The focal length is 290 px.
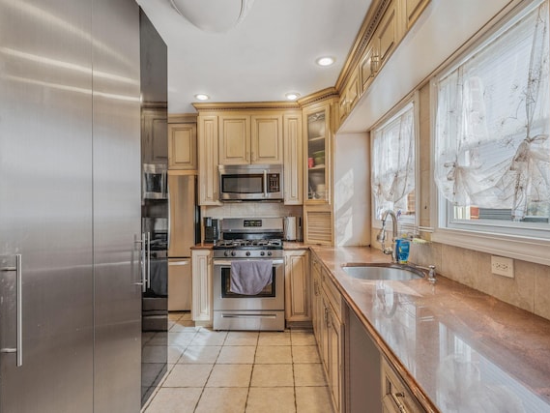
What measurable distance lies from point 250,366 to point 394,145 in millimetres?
2205

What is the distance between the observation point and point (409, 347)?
2.73 ft

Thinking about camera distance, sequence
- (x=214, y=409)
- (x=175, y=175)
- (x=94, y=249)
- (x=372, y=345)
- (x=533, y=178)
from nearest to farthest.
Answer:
(x=533, y=178) → (x=94, y=249) → (x=372, y=345) → (x=214, y=409) → (x=175, y=175)

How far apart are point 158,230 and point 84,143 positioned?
0.78 meters

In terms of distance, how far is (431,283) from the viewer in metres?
1.52

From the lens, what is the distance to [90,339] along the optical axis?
1242 millimetres

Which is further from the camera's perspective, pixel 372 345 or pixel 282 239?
pixel 282 239

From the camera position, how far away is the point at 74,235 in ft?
3.76

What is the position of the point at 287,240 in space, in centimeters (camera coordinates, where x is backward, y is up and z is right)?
(-366, -42, 16)

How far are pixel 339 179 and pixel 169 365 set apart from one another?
2.37 meters

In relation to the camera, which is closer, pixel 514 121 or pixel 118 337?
pixel 514 121

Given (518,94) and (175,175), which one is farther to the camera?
(175,175)

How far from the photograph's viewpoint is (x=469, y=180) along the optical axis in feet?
4.67

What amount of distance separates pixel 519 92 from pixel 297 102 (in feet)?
8.17

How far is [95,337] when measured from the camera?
128cm

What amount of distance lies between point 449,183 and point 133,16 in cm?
195

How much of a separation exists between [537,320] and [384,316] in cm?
52

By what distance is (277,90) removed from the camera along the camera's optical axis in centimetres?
306

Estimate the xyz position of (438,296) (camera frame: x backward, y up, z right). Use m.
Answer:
(-1.30, -0.40, 0.73)

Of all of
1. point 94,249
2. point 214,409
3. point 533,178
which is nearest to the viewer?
point 533,178

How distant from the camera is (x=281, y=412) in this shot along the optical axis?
6.16ft

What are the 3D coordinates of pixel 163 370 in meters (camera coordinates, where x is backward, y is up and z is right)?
(-2.02, -1.13, -0.77)

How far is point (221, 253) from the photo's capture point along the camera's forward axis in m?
3.17
